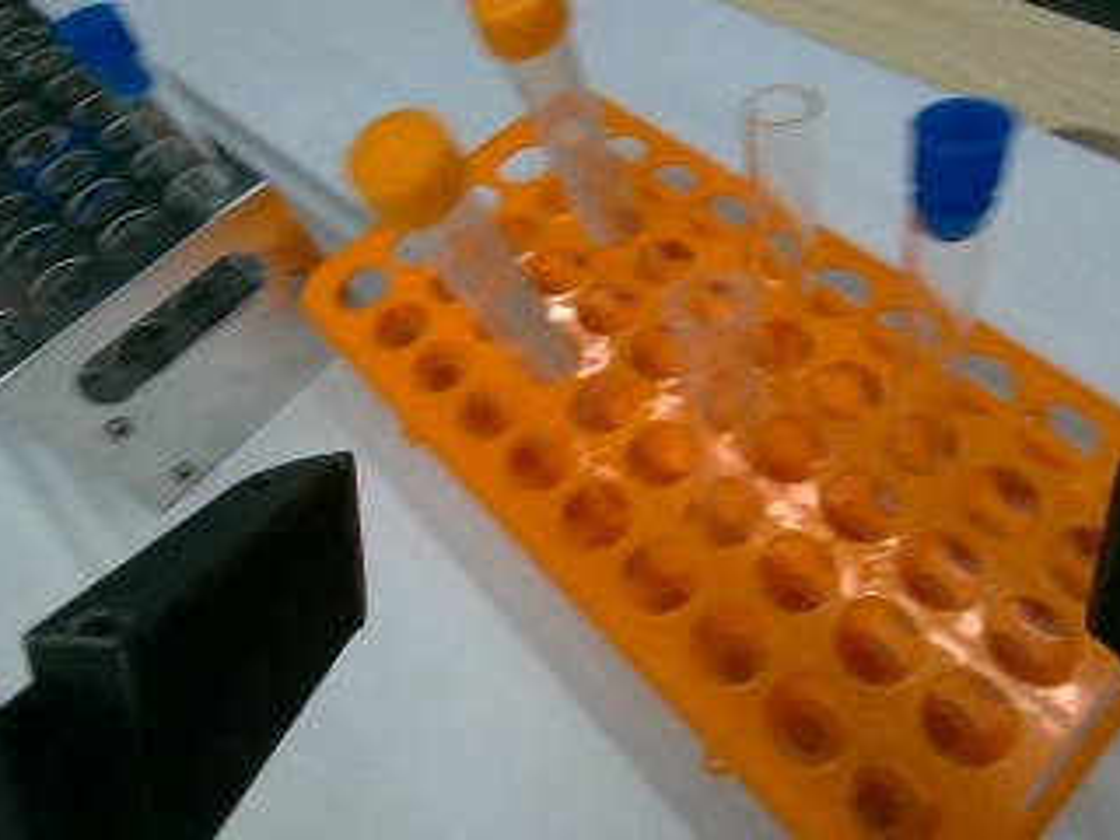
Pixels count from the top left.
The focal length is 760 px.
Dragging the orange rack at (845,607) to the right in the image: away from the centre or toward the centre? away from the centre
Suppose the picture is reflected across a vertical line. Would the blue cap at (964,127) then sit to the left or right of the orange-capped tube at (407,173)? left
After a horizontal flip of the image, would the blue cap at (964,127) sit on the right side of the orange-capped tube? no
